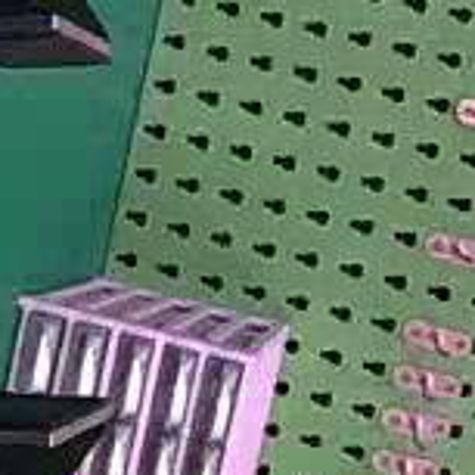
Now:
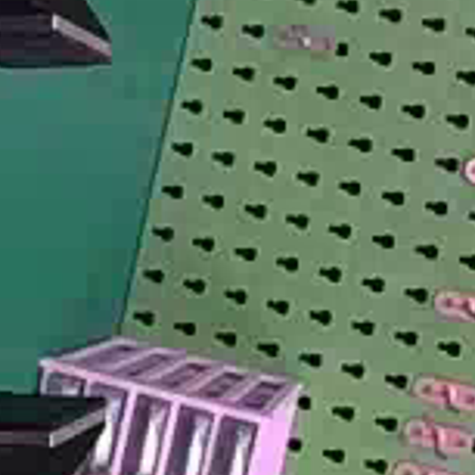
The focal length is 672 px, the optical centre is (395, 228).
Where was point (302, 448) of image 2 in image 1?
[290, 392]
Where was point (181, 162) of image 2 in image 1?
[164, 101]
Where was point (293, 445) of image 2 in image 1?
[280, 389]
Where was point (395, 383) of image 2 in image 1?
[383, 327]
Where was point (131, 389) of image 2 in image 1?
[114, 327]
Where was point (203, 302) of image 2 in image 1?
[187, 245]
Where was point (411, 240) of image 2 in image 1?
[401, 182]
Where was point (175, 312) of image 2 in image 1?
[158, 254]
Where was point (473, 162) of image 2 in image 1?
[464, 103]
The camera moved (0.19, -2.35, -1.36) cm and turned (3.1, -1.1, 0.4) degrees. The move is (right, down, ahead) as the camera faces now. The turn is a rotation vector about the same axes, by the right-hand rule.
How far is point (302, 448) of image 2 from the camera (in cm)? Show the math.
In image 1: (290, 392)
Lens distortion: small
Corrected for the turn = (290, 392) rotated by (-3.1, 1.1, -0.4) degrees = (303, 431)
Parallax in y = 431 - 448 = -17 px
Pixels from centre = 431 - 228 = 203 px
Depth = (focal length × move down - pixels from centre × move ahead) / parallax = (672 × (-2.35) - 203 × (-1.36)) / (-17) = (-1579.2 - (-276.08)) / (-17) = -1303.12 / (-17) = 76.7 cm
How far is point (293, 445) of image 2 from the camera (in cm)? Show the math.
In image 1: (280, 389)
Lens distortion: small
Corrected for the turn = (280, 389) rotated by (-3.1, 1.1, -0.4) degrees = (293, 428)
Parallax in y = 428 - 445 = -17 px
Pixels from centre = 428 - 228 = 200 px
Depth = (focal length × move down - pixels from centre × move ahead) / parallax = (672 × (-2.35) - 200 × (-1.36)) / (-17) = (-1579.2 - (-272)) / (-17) = -1307.2 / (-17) = 76.9 cm
